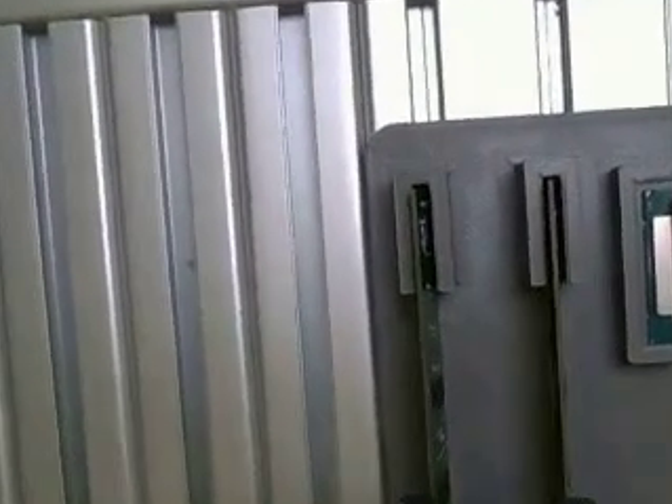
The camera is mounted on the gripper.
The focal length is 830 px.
Input: Estimate how far from the lens the spot at 624,450 is.
(A) 0.244 m
(B) 0.130 m
(C) 0.070 m
(D) 0.037 m
Output: (A)
Input: What depth would a depth sensor at the camera report for the spot at 388,473?
(A) 0.420 m
(B) 0.262 m
(C) 0.164 m
(D) 0.103 m
Output: (B)
Input: From the camera, how far is the spot at 413,5?
(A) 0.068 m
(B) 0.261 m
(C) 0.134 m
Output: (B)
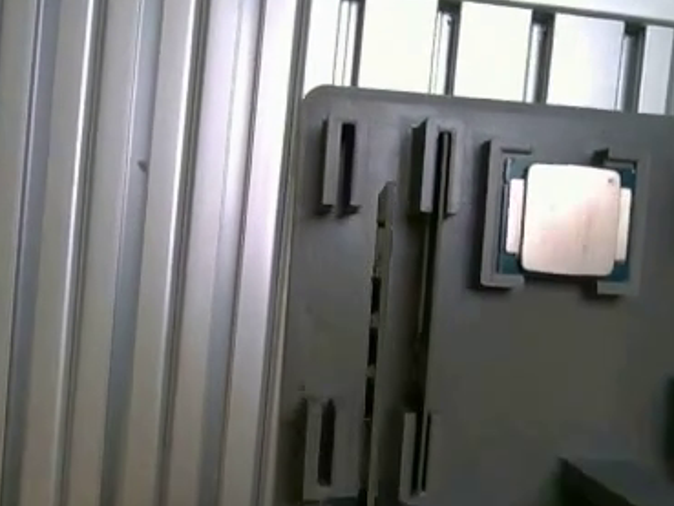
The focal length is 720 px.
Input: Estimate how far from the lens the spot at 428,362 is.
(A) 0.281 m
(B) 0.168 m
(C) 0.782 m
(D) 0.469 m
Output: (A)
Input: What depth would a depth sensor at the camera report for the spot at 406,147?
(A) 0.290 m
(B) 0.442 m
(C) 0.191 m
Output: (A)
Input: From the camera, how far is the spot at 212,128?
(A) 0.118 m
(B) 0.186 m
(C) 0.291 m
Output: (C)
